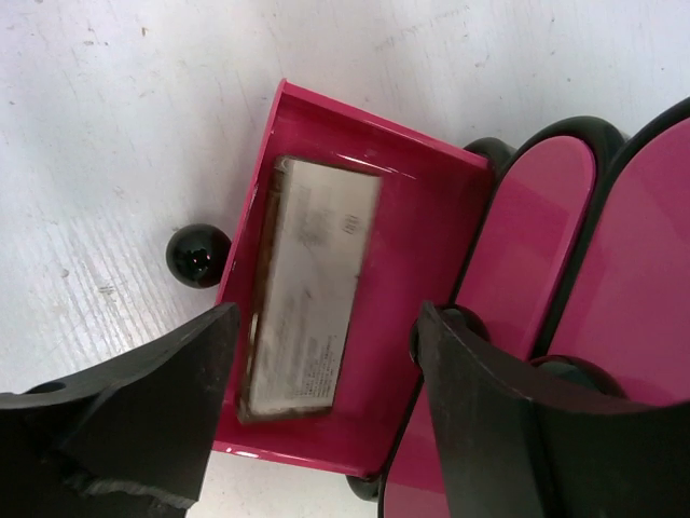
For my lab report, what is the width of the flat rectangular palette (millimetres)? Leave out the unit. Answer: 48
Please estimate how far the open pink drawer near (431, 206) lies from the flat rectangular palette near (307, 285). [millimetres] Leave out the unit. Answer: 88
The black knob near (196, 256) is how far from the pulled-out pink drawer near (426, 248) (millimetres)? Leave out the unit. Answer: 126
